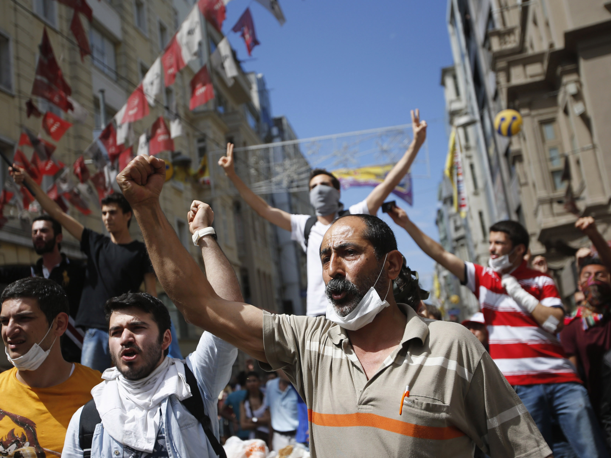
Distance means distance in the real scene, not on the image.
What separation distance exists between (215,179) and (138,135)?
469 cm

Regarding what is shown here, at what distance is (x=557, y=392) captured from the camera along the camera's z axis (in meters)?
3.79

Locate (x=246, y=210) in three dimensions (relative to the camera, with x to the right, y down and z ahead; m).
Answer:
(-3.66, -1.13, 34.90)

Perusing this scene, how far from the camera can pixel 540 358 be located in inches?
152

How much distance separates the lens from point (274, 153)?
80.9 ft

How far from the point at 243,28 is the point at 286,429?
842cm

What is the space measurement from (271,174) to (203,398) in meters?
20.0

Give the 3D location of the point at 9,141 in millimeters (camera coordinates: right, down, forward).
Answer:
(-6994, -2069, 13361)

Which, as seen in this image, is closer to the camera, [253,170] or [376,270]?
[376,270]

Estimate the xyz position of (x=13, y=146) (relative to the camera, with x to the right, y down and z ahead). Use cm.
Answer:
(-705, -198, 1367)

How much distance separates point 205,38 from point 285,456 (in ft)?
83.9

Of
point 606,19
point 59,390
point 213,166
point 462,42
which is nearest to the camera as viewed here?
point 59,390

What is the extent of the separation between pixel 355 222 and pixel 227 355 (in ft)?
3.28

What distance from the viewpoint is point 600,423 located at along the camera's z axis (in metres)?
4.26

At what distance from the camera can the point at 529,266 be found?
15.4ft

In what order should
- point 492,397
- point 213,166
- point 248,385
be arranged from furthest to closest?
point 213,166
point 248,385
point 492,397

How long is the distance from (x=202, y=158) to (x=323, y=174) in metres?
21.0

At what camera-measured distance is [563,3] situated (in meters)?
14.1

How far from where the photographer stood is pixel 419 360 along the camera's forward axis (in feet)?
6.84

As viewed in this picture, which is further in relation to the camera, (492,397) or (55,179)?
(55,179)

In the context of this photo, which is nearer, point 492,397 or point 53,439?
point 492,397

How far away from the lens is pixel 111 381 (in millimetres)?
2927

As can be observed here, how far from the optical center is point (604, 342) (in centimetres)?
474
